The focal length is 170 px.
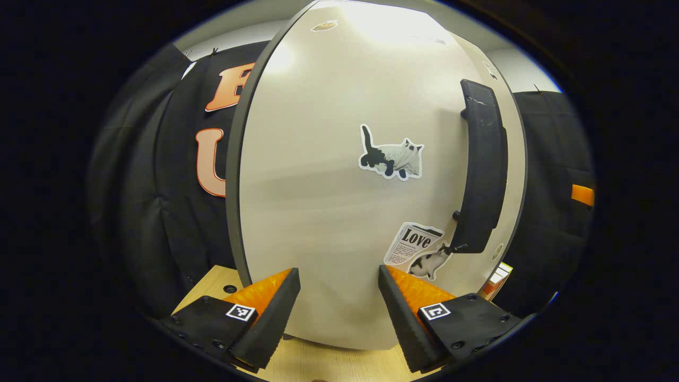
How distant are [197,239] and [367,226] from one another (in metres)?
0.850

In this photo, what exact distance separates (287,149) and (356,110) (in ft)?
0.253

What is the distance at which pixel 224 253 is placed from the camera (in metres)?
0.609

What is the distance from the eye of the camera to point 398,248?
0.504 ft

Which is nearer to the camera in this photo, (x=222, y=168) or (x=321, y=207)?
(x=321, y=207)

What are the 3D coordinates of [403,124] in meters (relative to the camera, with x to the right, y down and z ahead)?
(0.061, -0.073, 0.139)

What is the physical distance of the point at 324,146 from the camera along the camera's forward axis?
0.481ft

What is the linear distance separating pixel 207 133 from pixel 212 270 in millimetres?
648

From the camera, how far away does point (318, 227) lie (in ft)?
0.511

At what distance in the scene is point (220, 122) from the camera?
50.1 cm

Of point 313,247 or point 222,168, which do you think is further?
point 222,168

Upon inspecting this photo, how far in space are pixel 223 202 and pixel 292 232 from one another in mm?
569

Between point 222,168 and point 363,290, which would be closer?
point 363,290

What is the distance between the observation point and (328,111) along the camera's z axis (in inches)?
5.61

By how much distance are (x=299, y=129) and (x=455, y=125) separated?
6.34 inches

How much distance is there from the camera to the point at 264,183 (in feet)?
0.506

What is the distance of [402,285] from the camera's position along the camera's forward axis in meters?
0.104

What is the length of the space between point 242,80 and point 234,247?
781mm

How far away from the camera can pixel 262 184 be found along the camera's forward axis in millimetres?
154

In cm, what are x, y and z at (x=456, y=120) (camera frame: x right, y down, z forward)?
(12.7, -8.8, 13.3)

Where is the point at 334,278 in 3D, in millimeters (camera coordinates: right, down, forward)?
(-4, 104, 162)
